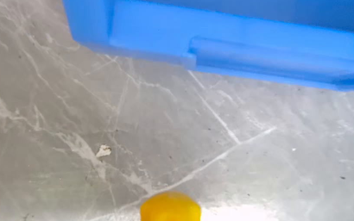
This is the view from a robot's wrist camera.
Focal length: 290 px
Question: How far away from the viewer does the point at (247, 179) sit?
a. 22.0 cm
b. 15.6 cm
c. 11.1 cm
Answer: b

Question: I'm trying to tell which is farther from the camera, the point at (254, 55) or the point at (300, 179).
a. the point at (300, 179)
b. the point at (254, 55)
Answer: a

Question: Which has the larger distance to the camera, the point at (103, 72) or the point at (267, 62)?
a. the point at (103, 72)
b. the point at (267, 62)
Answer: a

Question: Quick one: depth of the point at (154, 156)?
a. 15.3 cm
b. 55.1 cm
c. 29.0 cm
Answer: a

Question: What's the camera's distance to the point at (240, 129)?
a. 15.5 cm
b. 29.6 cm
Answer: a

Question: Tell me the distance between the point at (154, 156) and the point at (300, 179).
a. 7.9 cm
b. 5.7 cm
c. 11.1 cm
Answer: a

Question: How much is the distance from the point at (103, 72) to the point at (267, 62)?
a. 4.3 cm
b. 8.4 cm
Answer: b

